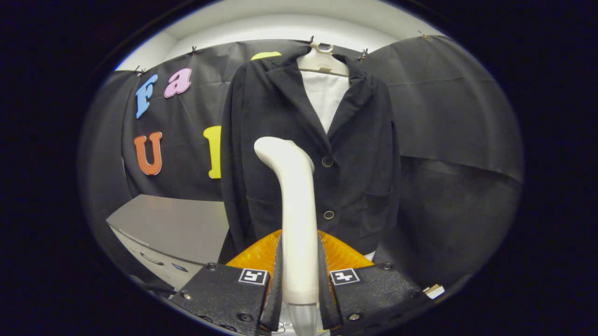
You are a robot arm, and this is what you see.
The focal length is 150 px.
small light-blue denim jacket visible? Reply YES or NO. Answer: NO
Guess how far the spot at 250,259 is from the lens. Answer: about 82 millimetres
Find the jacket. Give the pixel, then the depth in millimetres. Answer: 365,154, 305 millimetres
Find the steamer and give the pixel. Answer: 294,210
